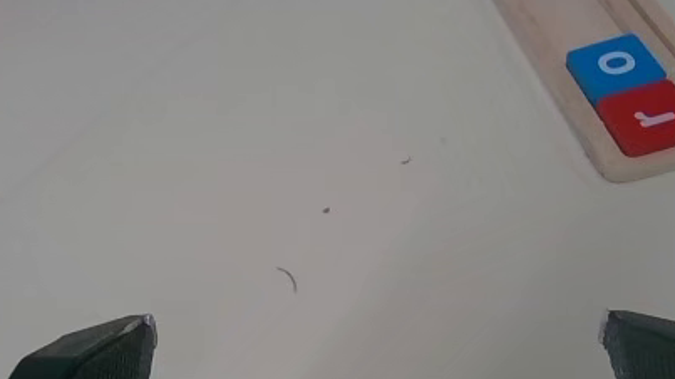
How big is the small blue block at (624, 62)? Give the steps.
Actual size: about 3.4 cm
Edge pixels: (577, 80), (651, 52)
Size in the image = sqrt((651 - 577)^2 + (80 - 52)^2) = 79 px
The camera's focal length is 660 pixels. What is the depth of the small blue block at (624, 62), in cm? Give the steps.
Distance from the camera = focal length * actual size / size in the image = 660 * 3.4 / 79 = 28.4 cm
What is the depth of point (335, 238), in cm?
25.4
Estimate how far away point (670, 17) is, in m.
0.284
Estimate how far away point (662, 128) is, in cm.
25.3
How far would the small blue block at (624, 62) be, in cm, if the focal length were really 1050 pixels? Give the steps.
Distance from the camera = focal length * actual size / size in the image = 1050 * 3.4 / 79 = 45.2 cm
